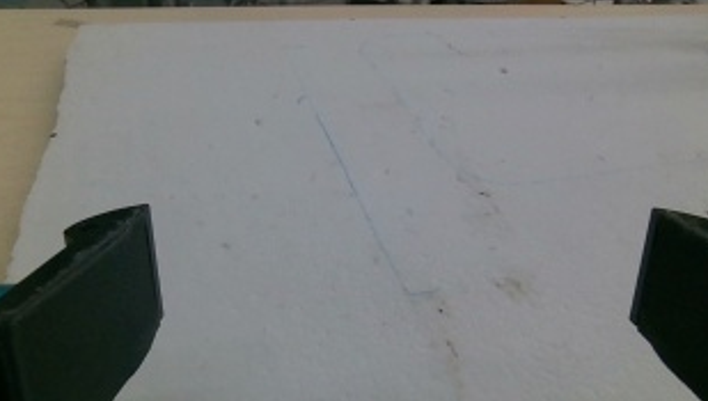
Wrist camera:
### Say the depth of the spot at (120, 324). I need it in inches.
2.9 inches

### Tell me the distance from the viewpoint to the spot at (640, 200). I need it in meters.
0.260 meters

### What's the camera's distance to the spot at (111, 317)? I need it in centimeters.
7.2 centimeters

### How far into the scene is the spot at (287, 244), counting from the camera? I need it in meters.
0.203 meters

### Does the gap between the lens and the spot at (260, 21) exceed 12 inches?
yep

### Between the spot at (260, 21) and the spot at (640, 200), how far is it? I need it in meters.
0.293 meters

